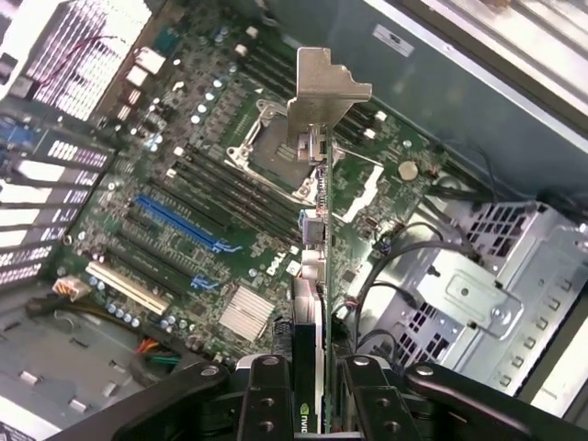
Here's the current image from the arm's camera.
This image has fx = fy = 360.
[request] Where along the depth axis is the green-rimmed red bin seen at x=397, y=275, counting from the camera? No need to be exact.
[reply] green-rimmed red bin not visible
